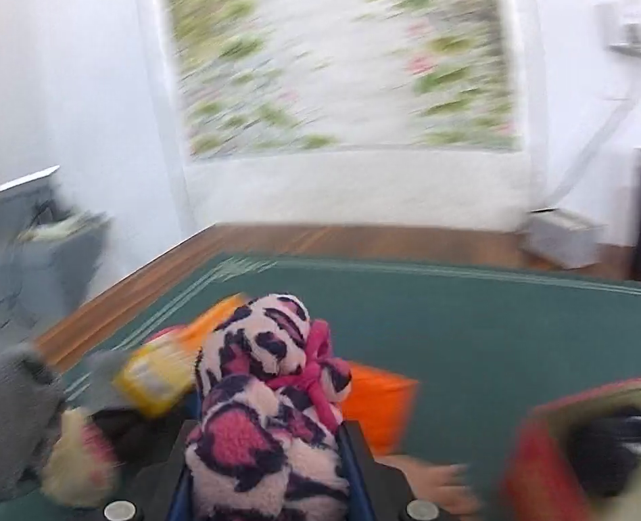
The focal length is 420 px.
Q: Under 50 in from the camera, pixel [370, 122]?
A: Yes.
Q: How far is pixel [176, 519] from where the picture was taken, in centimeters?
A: Roughly 6.9 cm.
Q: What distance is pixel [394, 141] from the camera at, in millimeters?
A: Roughly 725 mm.
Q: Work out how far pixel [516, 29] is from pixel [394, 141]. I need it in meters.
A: Roughly 0.315 m.
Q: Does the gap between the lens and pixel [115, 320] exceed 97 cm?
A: No.
